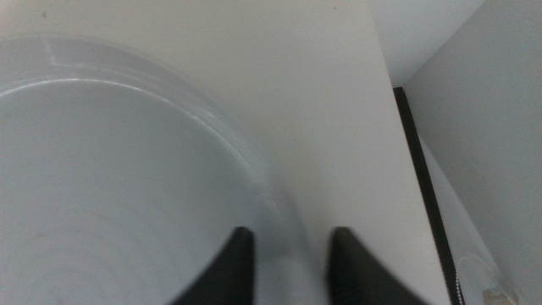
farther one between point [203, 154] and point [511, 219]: point [511, 219]
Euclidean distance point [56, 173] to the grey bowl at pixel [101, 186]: 2 cm
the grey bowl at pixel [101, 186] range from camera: 13 cm
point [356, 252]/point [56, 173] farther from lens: point [56, 173]
